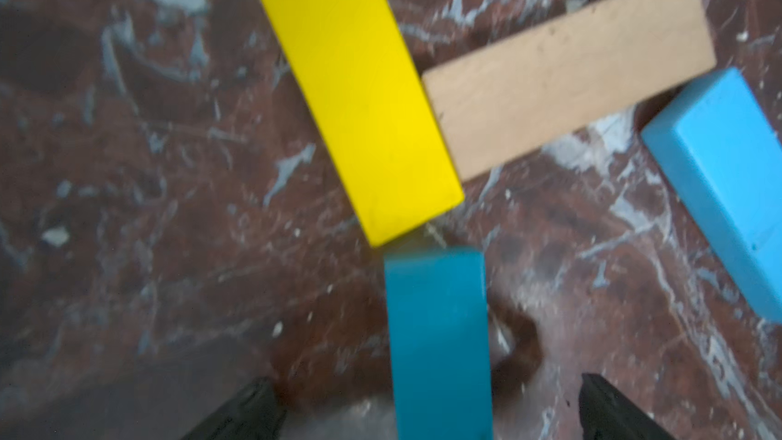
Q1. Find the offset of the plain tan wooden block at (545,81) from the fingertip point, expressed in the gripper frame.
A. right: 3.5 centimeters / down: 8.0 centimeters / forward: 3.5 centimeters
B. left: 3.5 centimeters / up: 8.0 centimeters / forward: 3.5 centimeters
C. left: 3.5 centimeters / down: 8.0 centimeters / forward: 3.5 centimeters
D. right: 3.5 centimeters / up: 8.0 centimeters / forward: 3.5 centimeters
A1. D

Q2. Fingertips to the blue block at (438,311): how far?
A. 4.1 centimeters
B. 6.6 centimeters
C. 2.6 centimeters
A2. C

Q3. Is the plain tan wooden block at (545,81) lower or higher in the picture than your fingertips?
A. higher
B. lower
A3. A

